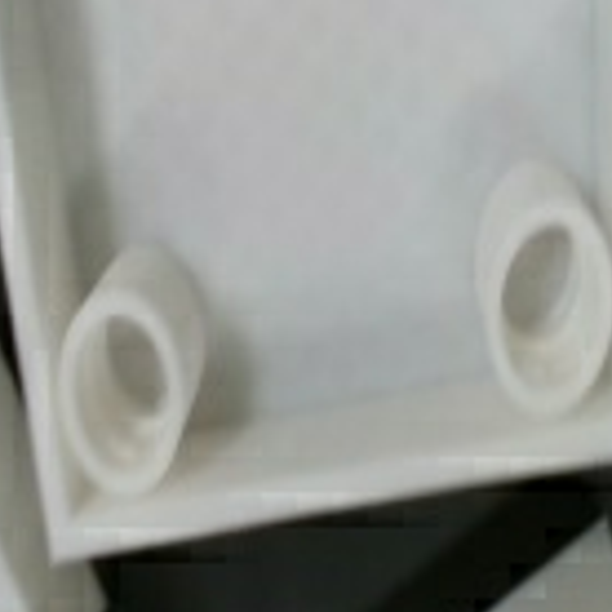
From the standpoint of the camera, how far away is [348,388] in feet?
0.707

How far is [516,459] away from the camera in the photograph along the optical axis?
18.3 cm

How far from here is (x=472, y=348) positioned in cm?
20.8

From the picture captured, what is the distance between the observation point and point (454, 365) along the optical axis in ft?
0.687

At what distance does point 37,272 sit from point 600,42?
15.5 centimetres

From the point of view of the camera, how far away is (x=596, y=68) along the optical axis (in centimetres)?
18.9

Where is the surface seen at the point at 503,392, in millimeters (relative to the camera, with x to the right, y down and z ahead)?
(57, 14, 200)

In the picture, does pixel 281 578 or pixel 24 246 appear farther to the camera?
pixel 281 578

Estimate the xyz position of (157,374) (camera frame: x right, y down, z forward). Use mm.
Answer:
(-45, 12, 221)

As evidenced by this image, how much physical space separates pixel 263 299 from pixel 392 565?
6.5 centimetres

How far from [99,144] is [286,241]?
0.181 feet

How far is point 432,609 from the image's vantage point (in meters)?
0.228

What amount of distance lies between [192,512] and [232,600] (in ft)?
0.147

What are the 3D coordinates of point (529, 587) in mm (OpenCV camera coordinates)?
(71, 50, 217)

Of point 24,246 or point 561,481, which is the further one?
point 561,481

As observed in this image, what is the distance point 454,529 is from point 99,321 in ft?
0.370

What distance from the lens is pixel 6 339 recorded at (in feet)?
0.732

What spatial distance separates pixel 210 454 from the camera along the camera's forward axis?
210mm

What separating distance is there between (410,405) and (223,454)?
5.5cm

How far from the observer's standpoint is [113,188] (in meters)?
0.211
